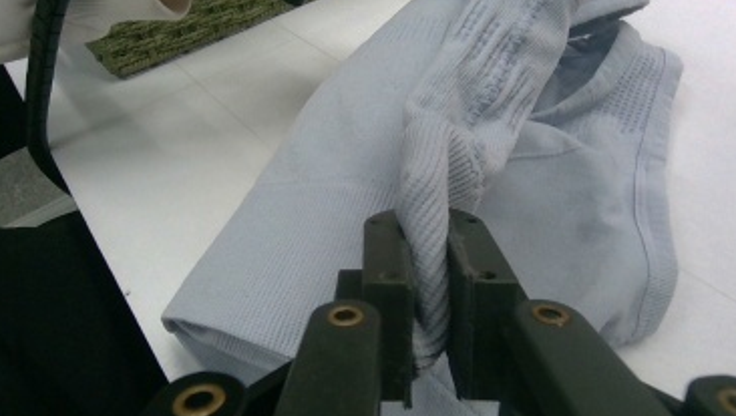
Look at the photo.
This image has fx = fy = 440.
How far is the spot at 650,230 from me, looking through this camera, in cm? Around 19.1 centimeters.
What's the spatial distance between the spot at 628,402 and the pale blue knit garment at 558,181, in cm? Around 17.4 centimeters.
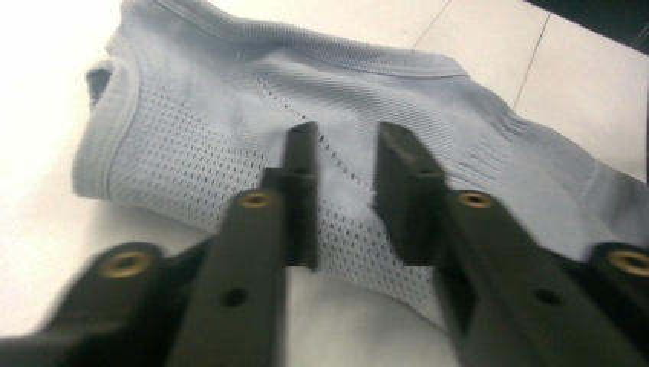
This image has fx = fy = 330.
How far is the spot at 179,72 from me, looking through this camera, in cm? Around 16.1 centimeters.
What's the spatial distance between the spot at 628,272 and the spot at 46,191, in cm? Around 21.4 centimeters.
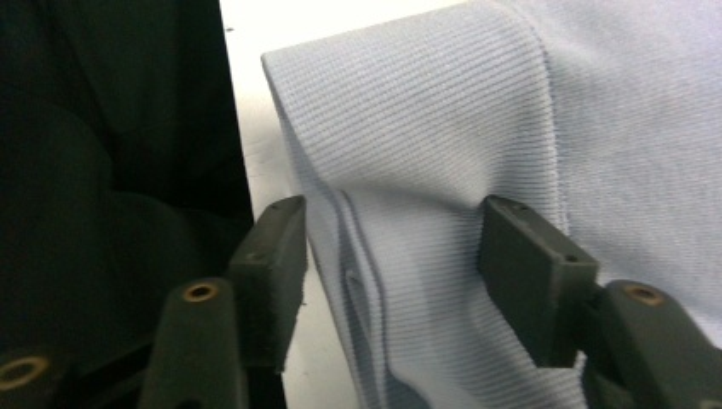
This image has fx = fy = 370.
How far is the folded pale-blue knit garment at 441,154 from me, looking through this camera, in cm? Around 10.4 centimeters.
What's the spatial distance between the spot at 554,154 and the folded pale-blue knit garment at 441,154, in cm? Around 3.0 centimeters.
